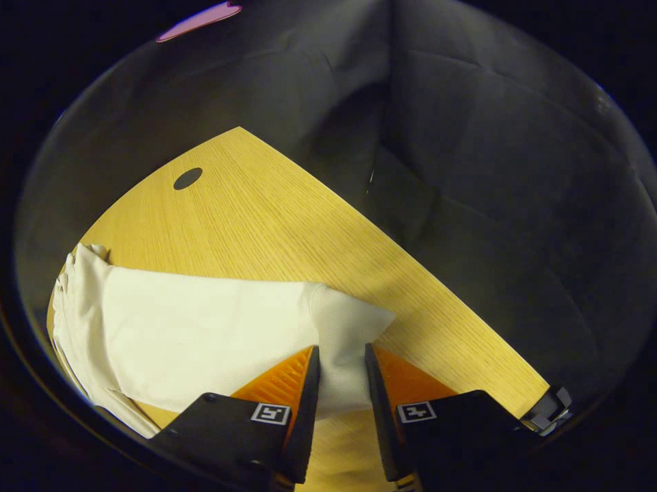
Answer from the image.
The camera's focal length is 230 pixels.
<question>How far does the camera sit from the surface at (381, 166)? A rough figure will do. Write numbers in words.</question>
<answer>five hundred ninety-three millimetres</answer>
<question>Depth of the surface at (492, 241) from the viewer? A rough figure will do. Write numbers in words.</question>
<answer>four hundred fifteen millimetres</answer>
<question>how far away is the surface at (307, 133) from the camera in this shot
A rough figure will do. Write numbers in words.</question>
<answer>five hundred eleven millimetres</answer>
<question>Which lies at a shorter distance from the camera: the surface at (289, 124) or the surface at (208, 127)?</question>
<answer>the surface at (208, 127)</answer>
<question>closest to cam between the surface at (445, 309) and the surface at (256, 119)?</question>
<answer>the surface at (445, 309)</answer>
